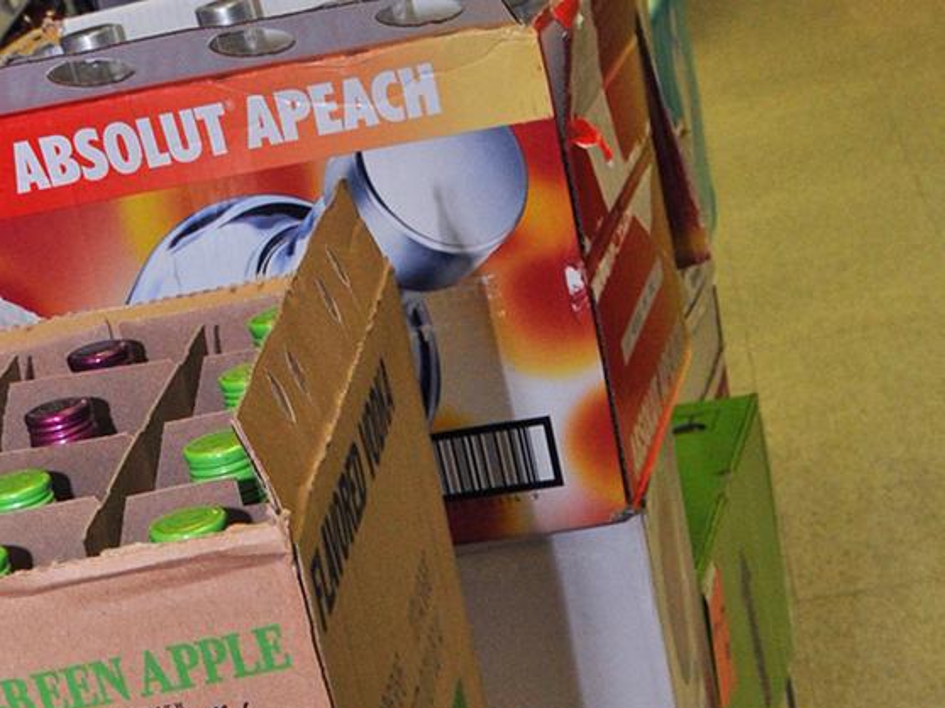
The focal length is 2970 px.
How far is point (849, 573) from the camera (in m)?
2.839
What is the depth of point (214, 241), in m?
1.751
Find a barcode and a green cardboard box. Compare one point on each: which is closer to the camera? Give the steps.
Barcode: at (498, 459), depth ≈ 178.8 cm
Green cardboard box: at (737, 585), depth ≈ 220.0 cm
Compare the depths: 178.8 < 220.0
Closer: barcode
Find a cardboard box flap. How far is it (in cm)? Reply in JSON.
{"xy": [312, 351], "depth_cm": 136.5}
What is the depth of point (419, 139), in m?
1.703
